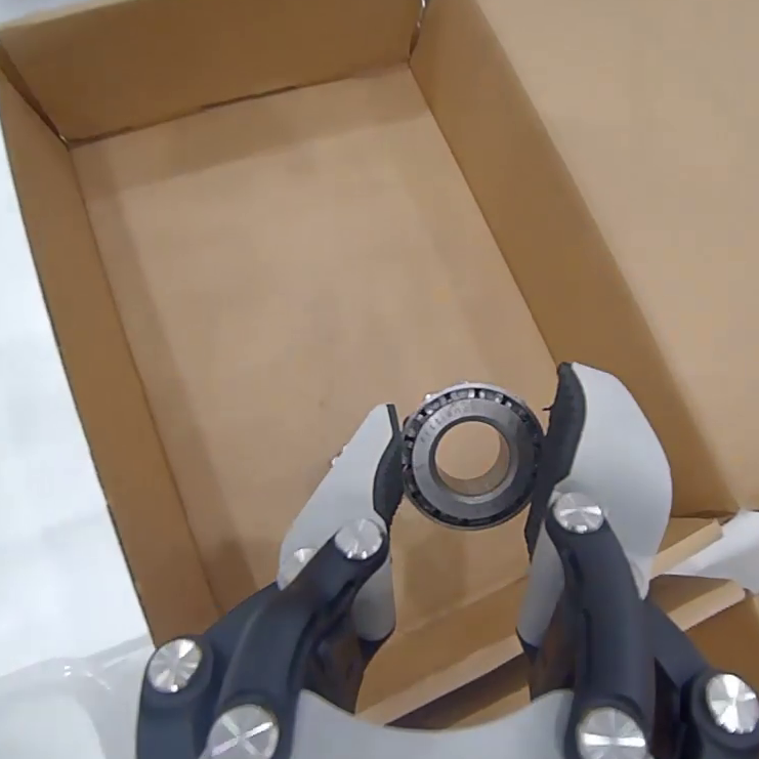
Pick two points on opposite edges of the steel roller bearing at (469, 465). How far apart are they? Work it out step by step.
Actual span ≈ 3.7 cm
Edge pixels: (463, 529), (478, 385)
Span in pixels = sqrt((478 - 463)^2 + (529 - 385)^2) = 145 px
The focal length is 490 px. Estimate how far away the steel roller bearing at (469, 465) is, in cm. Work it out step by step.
Distance from the camera = focal length * actual span / span in pixels = 490 * 3.7 / 145 = 12.5 cm
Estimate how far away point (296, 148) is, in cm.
26.8
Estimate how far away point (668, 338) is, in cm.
20.3
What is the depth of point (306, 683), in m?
0.068
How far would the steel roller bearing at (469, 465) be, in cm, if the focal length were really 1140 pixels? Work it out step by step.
Distance from the camera = focal length * actual span / span in pixels = 1140 * 3.7 / 145 = 29.1 cm
